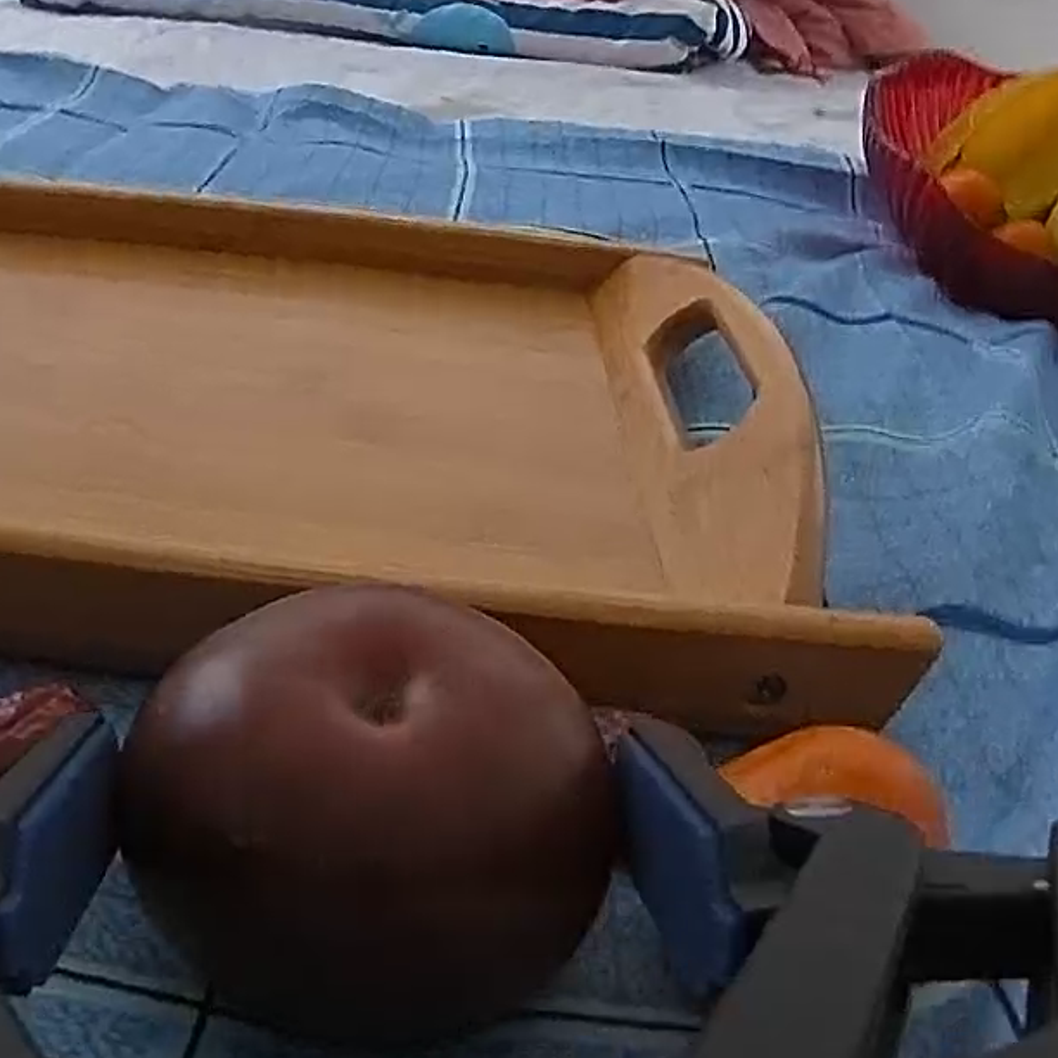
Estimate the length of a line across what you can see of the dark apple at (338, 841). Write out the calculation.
Real span: about 4.9 cm
Edges: (192, 961), (552, 667)
Span in the image = sqrt((552 - 192)^2 + (961 - 667)^2) = 465 px
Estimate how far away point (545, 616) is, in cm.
21.2
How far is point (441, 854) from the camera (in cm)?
11.8
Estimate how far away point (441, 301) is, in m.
0.417
